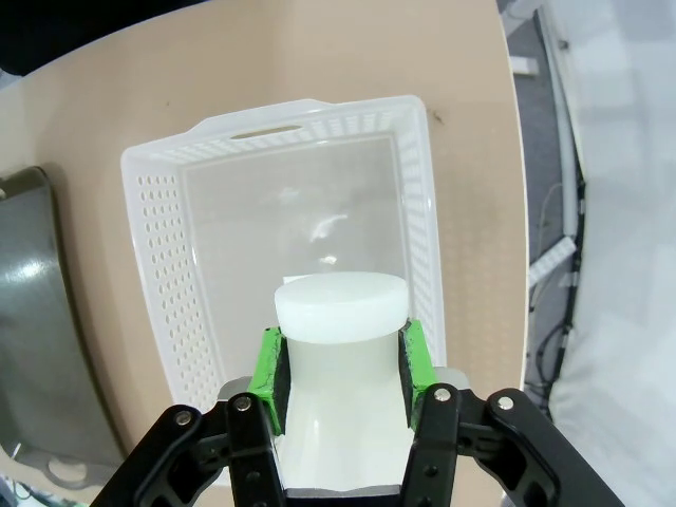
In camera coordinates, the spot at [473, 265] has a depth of 0.316 m.
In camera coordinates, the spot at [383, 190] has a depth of 0.307 m.
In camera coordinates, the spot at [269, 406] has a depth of 0.114 m.
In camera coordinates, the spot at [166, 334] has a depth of 0.268 m.
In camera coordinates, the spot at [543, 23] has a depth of 0.894 m.
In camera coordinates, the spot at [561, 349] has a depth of 1.134 m.
